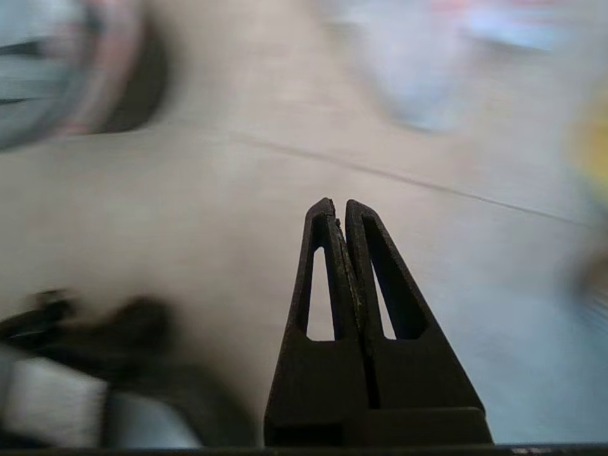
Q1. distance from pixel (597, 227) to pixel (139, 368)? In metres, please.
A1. They're about 0.666 metres apart.

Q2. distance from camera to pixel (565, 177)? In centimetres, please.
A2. 58.9 centimetres or so.

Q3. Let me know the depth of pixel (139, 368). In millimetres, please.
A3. About 481 millimetres from the camera.

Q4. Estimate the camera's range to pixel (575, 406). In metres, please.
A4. Estimated at 0.655 metres.

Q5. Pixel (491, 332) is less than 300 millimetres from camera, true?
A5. No

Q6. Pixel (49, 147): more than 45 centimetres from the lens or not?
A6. Yes

